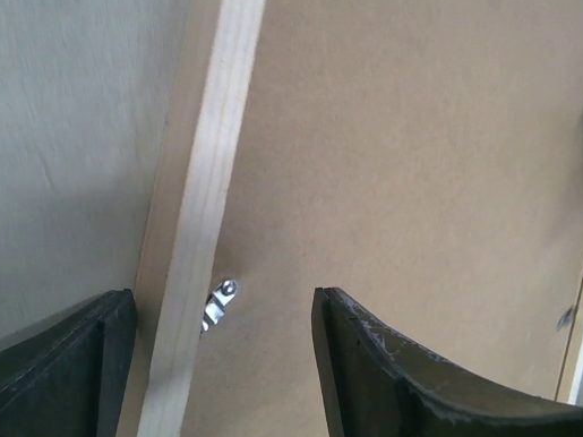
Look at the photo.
Q: Tell me if the spot at [419, 225] is farther away than the spot at [336, 292].
A: yes
Q: Tell me if the spot at [119, 35] is farther away than the spot at [500, 18].
A: no
Q: What distance separates the spot at [49, 406] from the spot at [336, 292]?
A: 80 mm
Q: How far back from the lens is the spot at [49, 406]?
A: 81 mm
Q: Tell me the distance between the spot at [419, 225] and the spot at [69, 400].
A: 178 mm
Q: Estimate the distance between the camera and the spot at [69, 400].
A: 91 mm
Q: camera to the spot at [403, 382] distance pls
A: 79 mm
